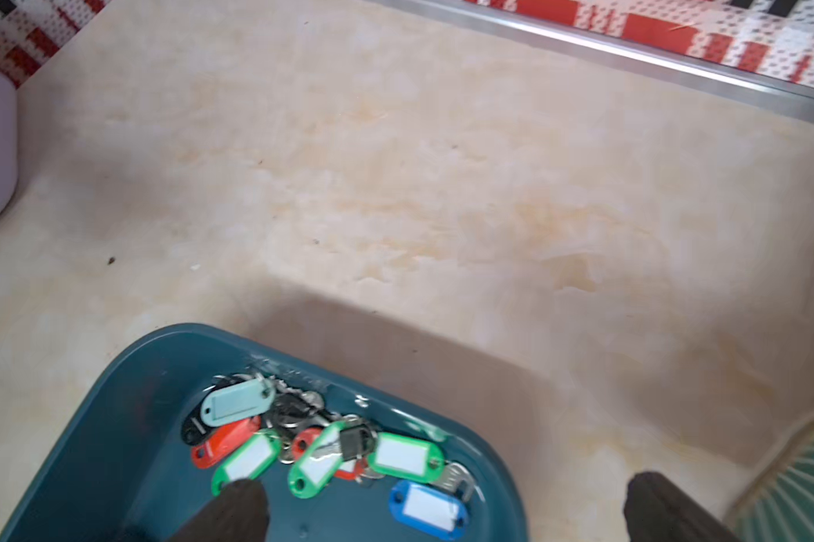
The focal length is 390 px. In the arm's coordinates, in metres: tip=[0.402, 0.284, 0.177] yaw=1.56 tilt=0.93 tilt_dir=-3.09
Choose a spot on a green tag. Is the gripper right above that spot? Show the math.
Green tag: at (409, 458)
Where the gripper would land: (463, 501)
Error right in the picture ~ -0.033 m
Error up in the picture ~ 0.023 m
Picture right, in the arm's axes = (cos(yaw), sin(yaw)) = (cos(1.56), sin(1.56)) = (0.011, 1.000)
Picture up, in the arm's axes = (-sin(yaw), cos(yaw)) = (-1.000, 0.011)
Move = error right * picture right + error up * picture up = -0.033 * (0.011, 1.000) + 0.023 * (-1.000, 0.011) = (-0.023, -0.033) m
Goal = tip + move = (0.402, 0.284) + (-0.023, -0.033) = (0.379, 0.251) m
Length of the move = sqrt((-0.023)**2 + (-0.033)**2) = 0.040 m
Lined up (within 0.02 m)? 0.040 >= 0.02, so no
